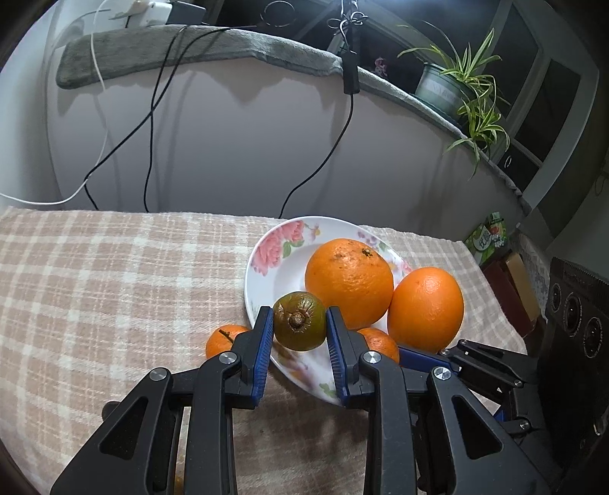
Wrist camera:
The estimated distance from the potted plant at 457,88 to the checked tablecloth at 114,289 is 25.3in.
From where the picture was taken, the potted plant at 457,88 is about 12.7in away.
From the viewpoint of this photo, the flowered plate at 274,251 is 7.6in away.
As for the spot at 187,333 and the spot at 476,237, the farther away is the spot at 476,237.
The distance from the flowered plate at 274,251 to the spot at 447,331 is 5.9in.
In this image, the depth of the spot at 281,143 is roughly 13.5in.
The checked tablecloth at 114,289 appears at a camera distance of 5.5in.
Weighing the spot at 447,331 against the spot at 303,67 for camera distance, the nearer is the spot at 447,331.
